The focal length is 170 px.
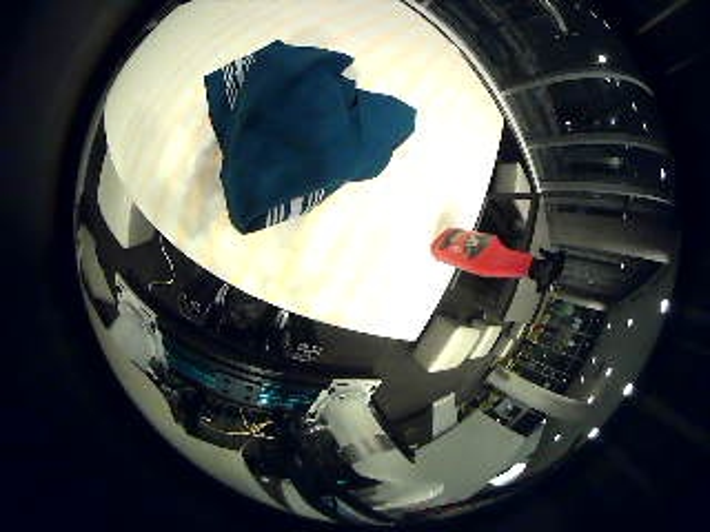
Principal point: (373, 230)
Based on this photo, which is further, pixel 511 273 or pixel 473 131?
pixel 473 131

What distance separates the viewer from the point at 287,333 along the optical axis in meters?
0.299

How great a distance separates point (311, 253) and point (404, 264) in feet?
0.656

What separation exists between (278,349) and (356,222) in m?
0.323

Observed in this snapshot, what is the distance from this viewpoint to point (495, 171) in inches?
65.70

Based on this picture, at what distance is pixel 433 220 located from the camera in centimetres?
39.1

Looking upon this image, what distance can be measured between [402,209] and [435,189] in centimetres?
10.9

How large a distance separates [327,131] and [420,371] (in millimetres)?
2386

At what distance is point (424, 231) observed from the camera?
0.381 meters

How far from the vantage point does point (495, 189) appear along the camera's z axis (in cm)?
158.7

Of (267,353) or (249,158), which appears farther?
(267,353)

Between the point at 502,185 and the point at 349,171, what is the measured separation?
1.960 meters

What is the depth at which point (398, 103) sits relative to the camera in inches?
9.53

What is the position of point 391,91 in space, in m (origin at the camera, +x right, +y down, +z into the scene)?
(0.031, -0.287, 0.310)

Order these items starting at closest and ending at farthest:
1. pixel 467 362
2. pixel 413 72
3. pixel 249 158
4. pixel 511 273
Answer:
1. pixel 249 158
2. pixel 511 273
3. pixel 413 72
4. pixel 467 362

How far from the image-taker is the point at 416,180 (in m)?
0.358

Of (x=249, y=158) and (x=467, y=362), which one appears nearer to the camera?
(x=249, y=158)

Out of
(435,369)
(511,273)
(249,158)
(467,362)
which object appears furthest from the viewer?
(467,362)

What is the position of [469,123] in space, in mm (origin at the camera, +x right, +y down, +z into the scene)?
(292, -314, 440)

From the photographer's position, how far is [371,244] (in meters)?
0.322

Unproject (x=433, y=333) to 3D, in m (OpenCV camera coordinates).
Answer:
(0.505, 1.002, 1.276)

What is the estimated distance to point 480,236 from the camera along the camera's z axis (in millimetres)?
327

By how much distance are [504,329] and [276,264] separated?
4406mm
